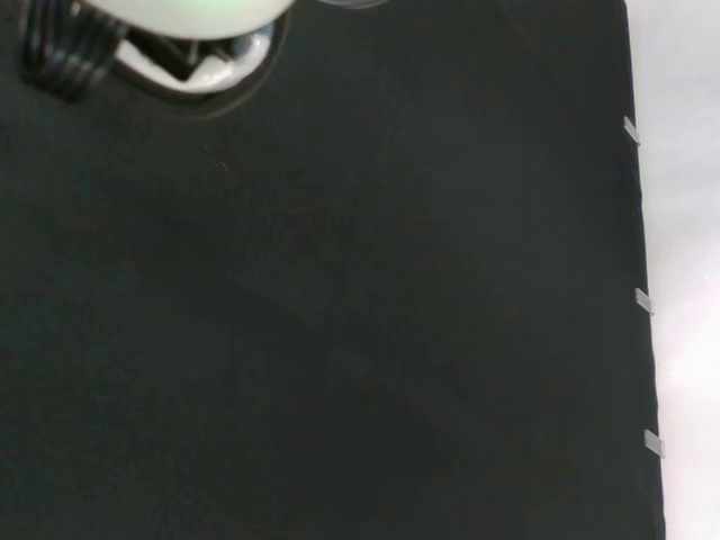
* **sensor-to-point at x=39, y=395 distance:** 10.8 inches
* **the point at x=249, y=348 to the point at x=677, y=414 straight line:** 22.8 inches
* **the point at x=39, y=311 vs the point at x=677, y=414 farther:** the point at x=677, y=414
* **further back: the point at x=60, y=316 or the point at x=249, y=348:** the point at x=249, y=348
